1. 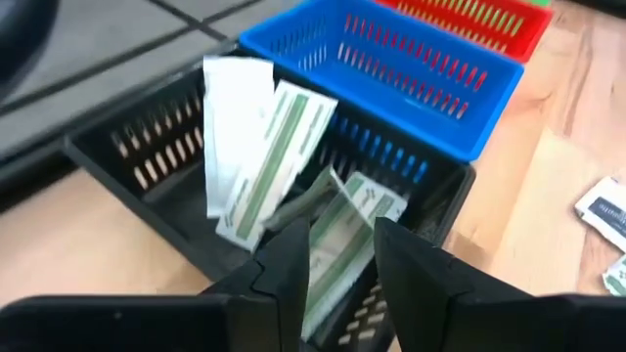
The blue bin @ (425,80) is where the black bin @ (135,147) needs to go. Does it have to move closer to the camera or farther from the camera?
farther
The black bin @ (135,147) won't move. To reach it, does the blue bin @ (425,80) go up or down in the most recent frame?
down
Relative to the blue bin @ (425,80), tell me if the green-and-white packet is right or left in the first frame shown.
left
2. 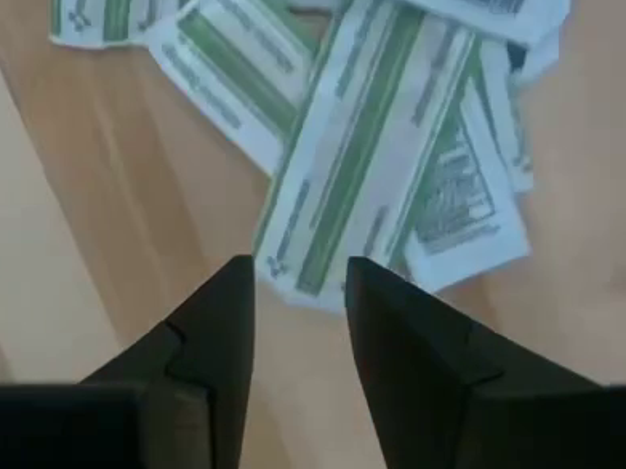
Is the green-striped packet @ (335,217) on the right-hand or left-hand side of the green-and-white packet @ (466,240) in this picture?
left
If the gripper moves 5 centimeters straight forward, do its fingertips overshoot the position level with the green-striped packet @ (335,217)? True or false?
true
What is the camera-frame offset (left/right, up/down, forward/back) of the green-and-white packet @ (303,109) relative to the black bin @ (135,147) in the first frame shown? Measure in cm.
right: 8.6 centimeters / up: 2.1 centimeters / forward: 0.9 centimeters
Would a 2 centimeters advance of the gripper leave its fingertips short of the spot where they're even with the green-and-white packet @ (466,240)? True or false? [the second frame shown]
true
